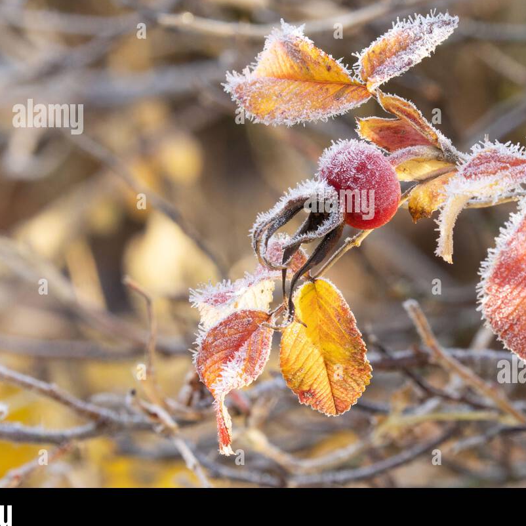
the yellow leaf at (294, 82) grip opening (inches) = 0.8
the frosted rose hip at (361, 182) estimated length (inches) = 0.7
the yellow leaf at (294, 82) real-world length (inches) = 1.1
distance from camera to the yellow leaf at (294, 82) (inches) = 9.1
